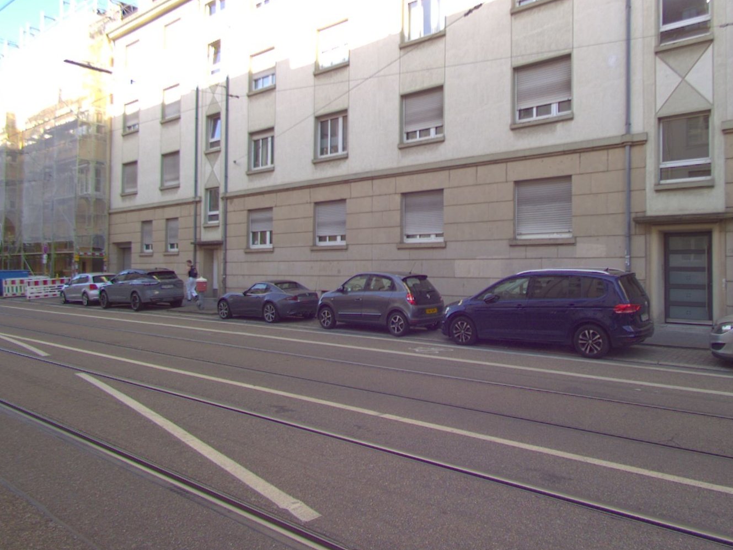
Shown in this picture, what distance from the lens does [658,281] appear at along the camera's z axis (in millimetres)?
12895

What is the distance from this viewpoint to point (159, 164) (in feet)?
93.3

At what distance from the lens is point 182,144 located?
2715 centimetres

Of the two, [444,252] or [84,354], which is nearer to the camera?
[84,354]

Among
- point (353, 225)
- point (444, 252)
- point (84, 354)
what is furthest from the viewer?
point (353, 225)

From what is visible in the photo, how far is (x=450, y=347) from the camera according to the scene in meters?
11.6

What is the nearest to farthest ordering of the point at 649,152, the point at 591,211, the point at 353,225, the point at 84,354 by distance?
the point at 84,354 < the point at 649,152 < the point at 591,211 < the point at 353,225

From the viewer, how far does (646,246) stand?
13.1 m

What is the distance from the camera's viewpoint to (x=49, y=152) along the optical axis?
32994mm

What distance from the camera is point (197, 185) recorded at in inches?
1031

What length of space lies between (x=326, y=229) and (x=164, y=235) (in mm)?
11346

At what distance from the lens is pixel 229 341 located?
39.0ft

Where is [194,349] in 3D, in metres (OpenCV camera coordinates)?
(-3.25, 1.38, 10.75)

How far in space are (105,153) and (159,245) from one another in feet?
24.8

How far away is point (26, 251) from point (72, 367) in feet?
124

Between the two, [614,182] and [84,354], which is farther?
[614,182]

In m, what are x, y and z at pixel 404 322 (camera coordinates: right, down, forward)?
(0.91, 1.11, 13.19)

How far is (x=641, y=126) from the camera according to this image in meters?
13.1

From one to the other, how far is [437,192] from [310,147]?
20.2ft

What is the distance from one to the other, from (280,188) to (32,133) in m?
22.1

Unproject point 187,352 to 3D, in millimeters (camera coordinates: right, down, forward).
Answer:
(-3271, 1380, 10346)

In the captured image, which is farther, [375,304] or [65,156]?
[65,156]

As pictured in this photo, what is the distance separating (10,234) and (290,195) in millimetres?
31394
